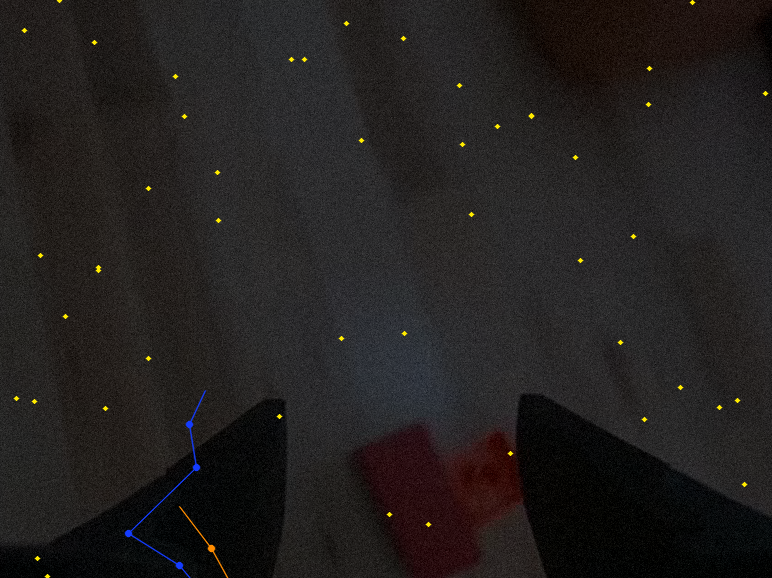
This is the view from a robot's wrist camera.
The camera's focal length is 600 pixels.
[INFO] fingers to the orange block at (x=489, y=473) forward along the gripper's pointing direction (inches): 4.6
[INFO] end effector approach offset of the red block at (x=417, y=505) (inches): 4.0
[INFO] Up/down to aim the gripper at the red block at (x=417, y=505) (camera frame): down
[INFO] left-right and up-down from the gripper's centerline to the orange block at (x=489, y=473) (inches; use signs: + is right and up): [2.1, -3.5]
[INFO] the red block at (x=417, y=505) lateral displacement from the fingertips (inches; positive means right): 0.8
